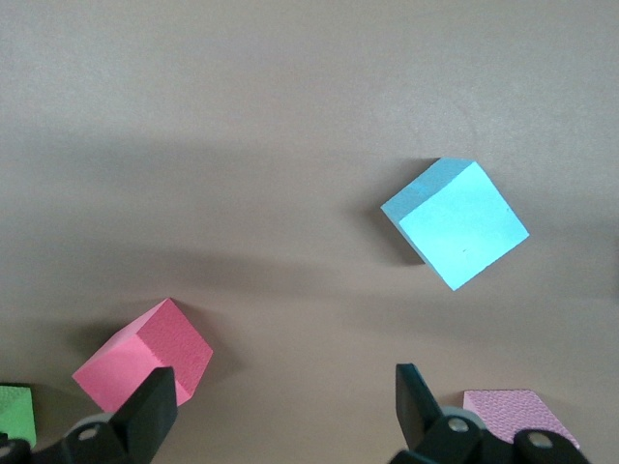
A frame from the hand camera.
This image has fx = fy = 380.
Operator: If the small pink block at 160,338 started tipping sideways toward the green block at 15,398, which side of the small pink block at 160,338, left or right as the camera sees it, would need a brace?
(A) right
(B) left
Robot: B
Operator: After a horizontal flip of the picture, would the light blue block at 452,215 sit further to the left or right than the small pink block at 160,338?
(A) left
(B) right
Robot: A
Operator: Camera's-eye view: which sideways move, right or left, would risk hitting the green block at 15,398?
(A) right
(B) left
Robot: B
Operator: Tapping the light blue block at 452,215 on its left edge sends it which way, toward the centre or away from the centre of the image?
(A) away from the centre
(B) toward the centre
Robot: A
